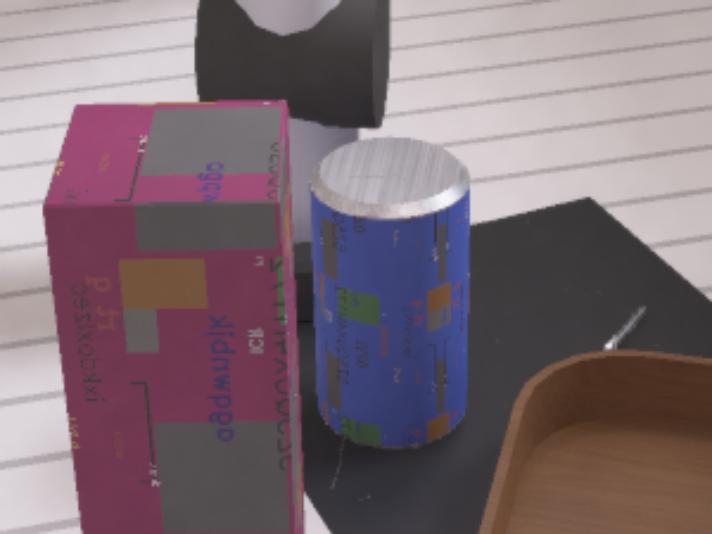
**Question:** Distance of the can located at (390,290) from the lens? (in cm) Roughly is fine.
**Answer:** The can located at (390,290) sits about 69 centimeters away.

**Question:** how far between the can located at (390,290) and the spot at pixel (34,456)
(in cm) Roughly is fine.
**Answer:** Close to 18 centimeters.

**Question:** So how far away from us is the box located at (183,399) in this picture? (in cm) Roughly is fine.
**Answer:** The box located at (183,399) sits about 54 centimeters away.

